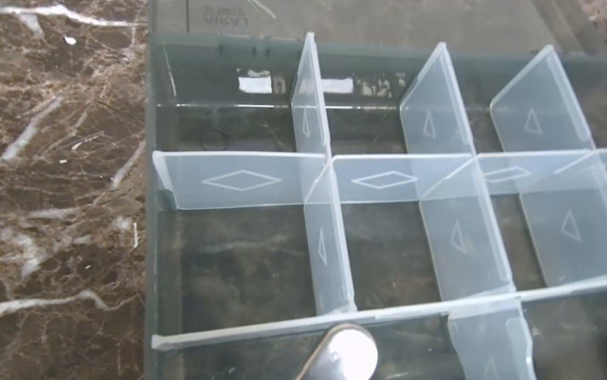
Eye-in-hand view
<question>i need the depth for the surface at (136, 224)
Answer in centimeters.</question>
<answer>The camera is 19.5 centimeters from the surface at (136, 224).</answer>
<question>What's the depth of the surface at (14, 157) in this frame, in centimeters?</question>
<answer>The camera is 19.6 centimeters from the surface at (14, 157).</answer>
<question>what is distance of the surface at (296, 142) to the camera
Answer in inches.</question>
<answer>I'd estimate 8.9 inches.</answer>
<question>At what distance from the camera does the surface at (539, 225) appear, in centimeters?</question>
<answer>That's 22.9 centimeters.</answer>
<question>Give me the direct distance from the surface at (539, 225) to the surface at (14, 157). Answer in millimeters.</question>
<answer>Roughly 298 millimeters.</answer>
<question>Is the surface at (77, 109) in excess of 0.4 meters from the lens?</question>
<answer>no</answer>
